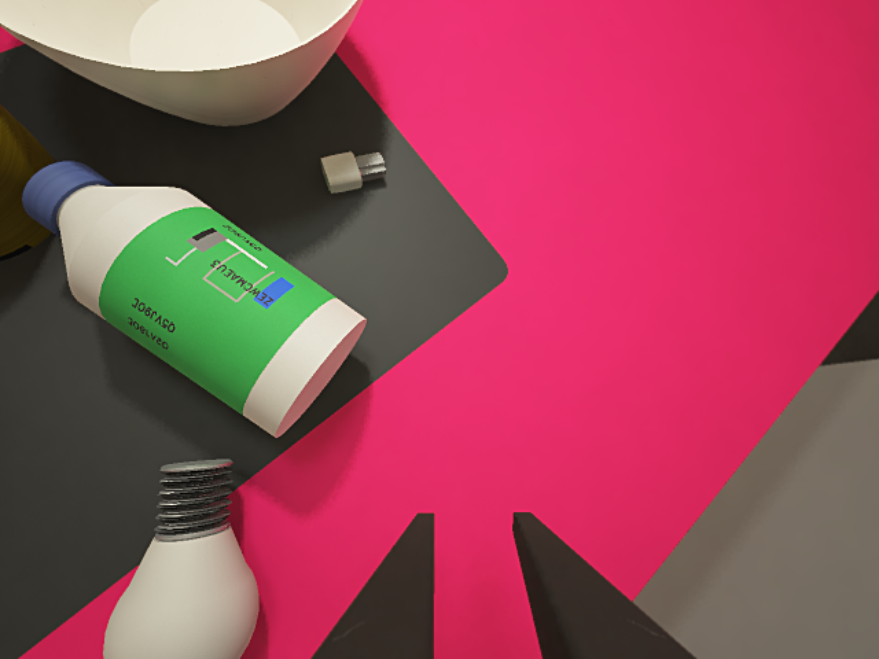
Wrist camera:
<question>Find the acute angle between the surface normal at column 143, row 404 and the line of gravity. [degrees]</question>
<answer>About 0°</answer>
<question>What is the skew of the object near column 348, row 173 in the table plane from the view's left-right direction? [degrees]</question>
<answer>About 21°</answer>
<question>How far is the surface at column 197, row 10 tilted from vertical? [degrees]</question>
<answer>About 90°</answer>
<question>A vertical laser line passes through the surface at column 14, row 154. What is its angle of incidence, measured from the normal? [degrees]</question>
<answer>About 89°</answer>
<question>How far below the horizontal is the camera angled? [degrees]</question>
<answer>About 73°</answer>
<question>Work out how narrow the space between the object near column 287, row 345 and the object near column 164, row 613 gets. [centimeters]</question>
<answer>About 1.8 cm</answer>
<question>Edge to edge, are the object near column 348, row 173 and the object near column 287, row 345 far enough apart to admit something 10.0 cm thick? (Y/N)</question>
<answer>N</answer>
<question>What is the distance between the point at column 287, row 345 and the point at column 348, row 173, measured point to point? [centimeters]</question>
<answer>About 11.5 cm</answer>
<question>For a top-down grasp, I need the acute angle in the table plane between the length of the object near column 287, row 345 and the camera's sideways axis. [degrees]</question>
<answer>About 34°</answer>
